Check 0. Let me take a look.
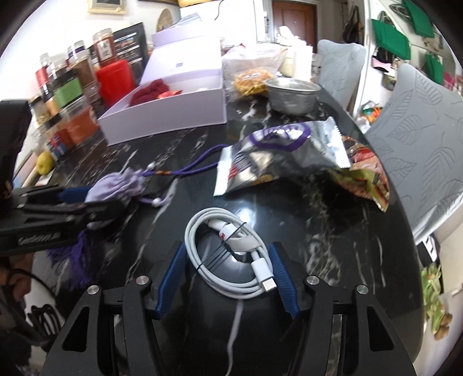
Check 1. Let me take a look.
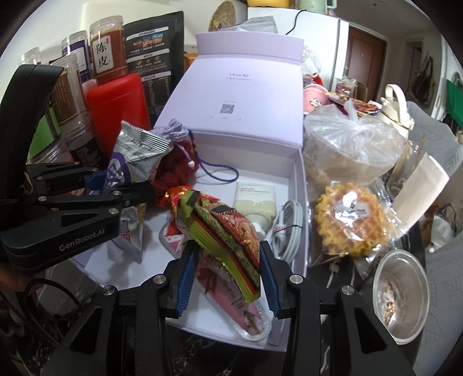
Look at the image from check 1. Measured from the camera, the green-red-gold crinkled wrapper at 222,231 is 9.5 cm away.
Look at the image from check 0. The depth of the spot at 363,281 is 9.6 cm.
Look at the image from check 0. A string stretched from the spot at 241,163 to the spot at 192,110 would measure 14.7 cm.
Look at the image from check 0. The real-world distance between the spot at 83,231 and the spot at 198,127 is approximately 21.6 cm.
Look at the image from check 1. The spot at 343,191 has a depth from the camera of 17.1 cm.
